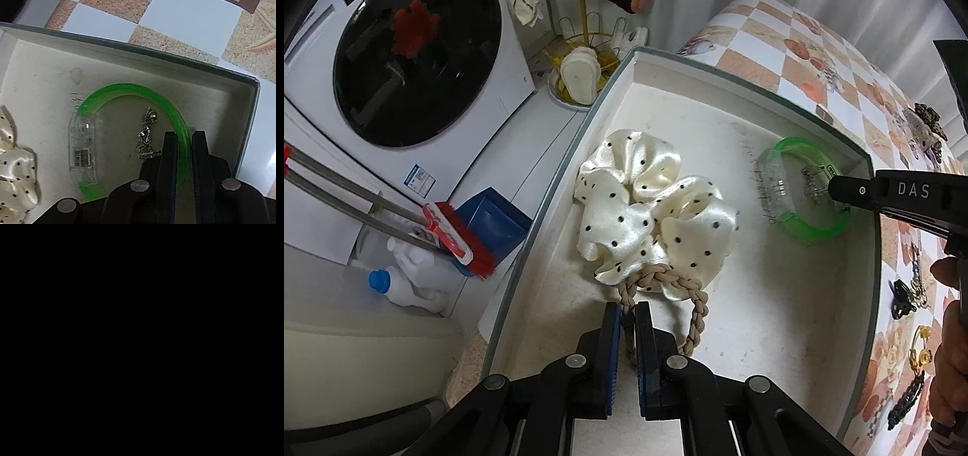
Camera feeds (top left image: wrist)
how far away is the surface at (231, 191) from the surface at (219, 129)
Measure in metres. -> Somewhere around 0.062m.
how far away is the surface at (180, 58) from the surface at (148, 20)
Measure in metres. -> Somewhere around 0.061m.
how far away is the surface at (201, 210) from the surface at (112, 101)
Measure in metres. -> Somewhere around 0.098m.
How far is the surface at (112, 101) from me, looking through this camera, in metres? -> Roughly 0.154m from the viewpoint.
